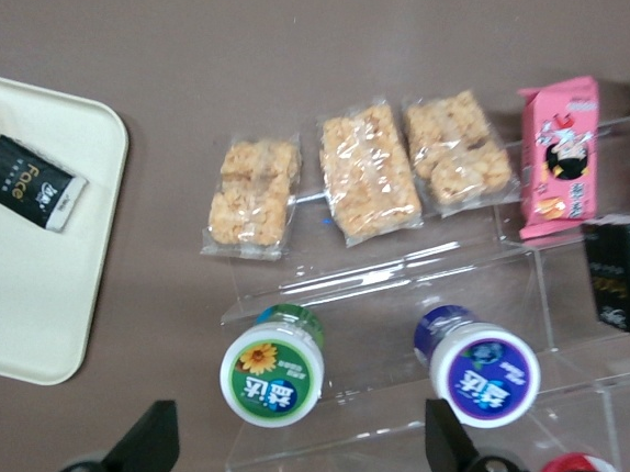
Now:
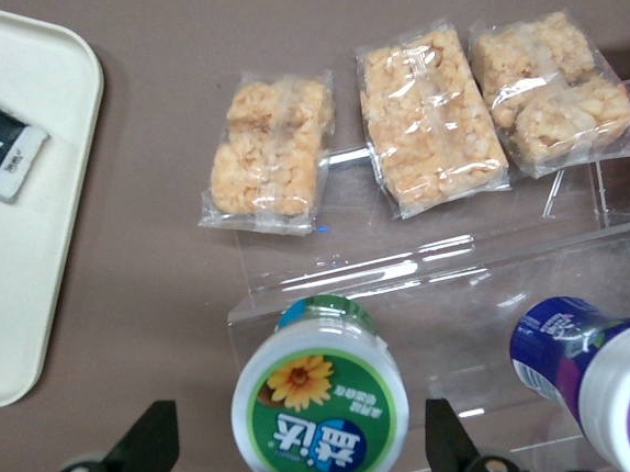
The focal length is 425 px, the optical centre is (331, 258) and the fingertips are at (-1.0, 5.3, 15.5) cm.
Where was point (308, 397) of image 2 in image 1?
[263, 367]
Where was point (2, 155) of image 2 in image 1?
[56, 199]
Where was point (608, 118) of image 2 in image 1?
[492, 175]
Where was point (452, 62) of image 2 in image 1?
[385, 130]
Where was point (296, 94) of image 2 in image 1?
[271, 154]
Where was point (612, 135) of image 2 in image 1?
[496, 188]
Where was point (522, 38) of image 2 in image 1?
[438, 112]
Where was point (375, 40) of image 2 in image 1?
[331, 110]
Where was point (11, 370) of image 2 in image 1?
[61, 357]
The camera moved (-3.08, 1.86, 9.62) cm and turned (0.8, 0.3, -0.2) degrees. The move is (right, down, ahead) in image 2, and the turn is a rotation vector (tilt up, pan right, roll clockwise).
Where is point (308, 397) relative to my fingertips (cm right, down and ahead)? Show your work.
In image 1: (263, 367)
Lens distortion: small
Corrected for the turn = (263, 367) rotated by (-0.8, -0.3, 0.2) degrees = (260, 373)
Shift in x = 260 - 308 = -48 px
Pixels from centre = 260 - 331 = -71 px
Depth = (focal length × move right - pixels from centre × move ahead) / shift = (425 × (-3.08) - (-71) × 9.62) / (-48) = (-1309 - (-683.02)) / (-48) = -625.98 / (-48) = 13.0 cm
Right of the camera = (x - centre x) × depth / focal length = (308 - 331) × 13.0 / 425 = -0.7 cm
Down from the camera = (y - centre y) × depth / focal length = (397 - 258) × 13.0 / 425 = 4.3 cm
Offset = (right, down, depth) - fingertips = (-0.7, 4.3, 13.0) - (-1.0, 5.3, 15.5) = (0.3, -1.0, -2.5) cm
Between the fingers? maybe
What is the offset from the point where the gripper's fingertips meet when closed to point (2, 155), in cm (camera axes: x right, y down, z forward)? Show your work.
In image 1: (56, 199)
Lens distortion: small
Corrected for the turn = (56, 199) rotated by (-0.8, -0.3, 0.2) degrees = (54, 204)
Shift in x = 54 - 2 = 52 px
Pixels from centre = 54 - 331 = -277 px
Depth = (focal length × move right - pixels from centre × move ahead) / shift = (425 × (-3.08) - (-277) × 9.62) / 52 = (-1309 - (-2664.74)) / 52 = 1355.74 / 52 = 26.1 cm
Right of the camera ≈ -20.5 cm
Down from the camera ≈ -6.4 cm
Offset = (right, down, depth) - fingertips = (-20.5, -6.4, 26.1) - (-1.0, 5.3, 15.5) = (-19.5, -11.7, 10.6) cm
Between the fingers? no
